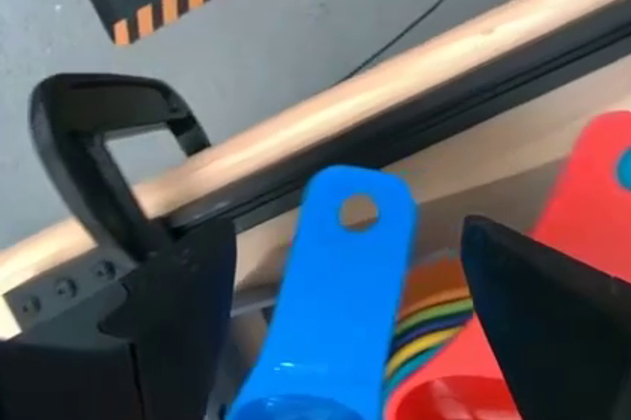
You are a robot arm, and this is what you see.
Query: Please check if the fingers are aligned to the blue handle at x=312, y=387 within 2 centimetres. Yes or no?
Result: No.
